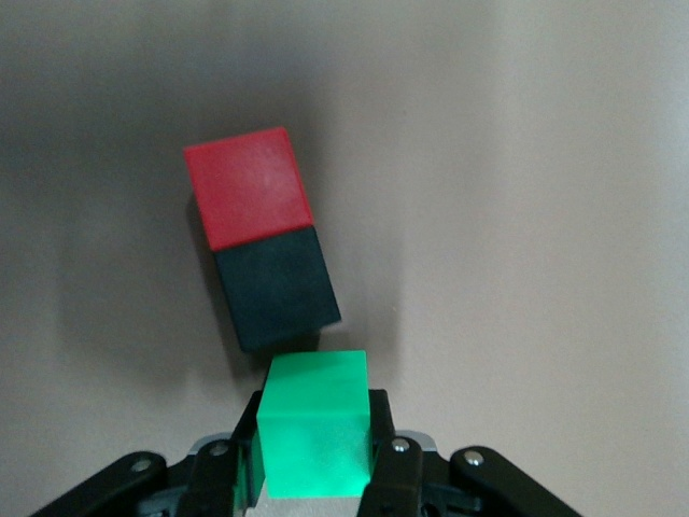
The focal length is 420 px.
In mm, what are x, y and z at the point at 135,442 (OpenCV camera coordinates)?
(-79, 67, 153)

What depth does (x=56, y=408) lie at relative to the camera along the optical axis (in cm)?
14.8

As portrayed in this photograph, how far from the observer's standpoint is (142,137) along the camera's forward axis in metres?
0.162

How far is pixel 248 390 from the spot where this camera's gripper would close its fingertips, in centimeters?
2.9

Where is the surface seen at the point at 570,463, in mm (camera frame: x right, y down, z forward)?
(106, 97, 196)

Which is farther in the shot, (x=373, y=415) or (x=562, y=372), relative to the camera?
(x=562, y=372)

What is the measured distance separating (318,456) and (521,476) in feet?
0.190

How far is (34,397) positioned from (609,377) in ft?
0.817

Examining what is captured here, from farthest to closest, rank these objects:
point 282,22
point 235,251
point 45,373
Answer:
point 282,22 → point 45,373 → point 235,251

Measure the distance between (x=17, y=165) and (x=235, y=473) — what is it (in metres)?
0.136

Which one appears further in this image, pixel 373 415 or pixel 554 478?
pixel 554 478

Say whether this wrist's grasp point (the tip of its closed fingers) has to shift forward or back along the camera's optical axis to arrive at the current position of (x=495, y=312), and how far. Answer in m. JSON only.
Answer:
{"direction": "forward", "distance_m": 0.029}

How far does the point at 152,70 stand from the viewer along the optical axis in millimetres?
165

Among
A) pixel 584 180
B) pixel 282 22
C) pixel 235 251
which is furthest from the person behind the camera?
pixel 584 180

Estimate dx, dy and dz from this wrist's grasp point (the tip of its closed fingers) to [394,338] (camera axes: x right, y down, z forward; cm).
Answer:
(3.1, -2.6, 1.6)

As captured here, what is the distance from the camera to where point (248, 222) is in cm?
12.8

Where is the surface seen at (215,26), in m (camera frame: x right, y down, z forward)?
(-0.055, -0.098, 0.173)

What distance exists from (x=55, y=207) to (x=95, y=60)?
2.33 inches

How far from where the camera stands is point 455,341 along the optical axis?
0.187 metres

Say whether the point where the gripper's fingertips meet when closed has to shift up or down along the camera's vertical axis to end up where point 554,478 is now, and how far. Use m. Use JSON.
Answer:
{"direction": "down", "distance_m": 0.043}

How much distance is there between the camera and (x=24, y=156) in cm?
15.2

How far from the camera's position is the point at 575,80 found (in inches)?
8.48

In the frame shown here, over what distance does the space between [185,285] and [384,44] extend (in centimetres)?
13.9

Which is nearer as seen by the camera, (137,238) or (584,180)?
(137,238)

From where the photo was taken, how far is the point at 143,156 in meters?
0.162

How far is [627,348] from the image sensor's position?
209 mm

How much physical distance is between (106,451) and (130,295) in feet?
0.188
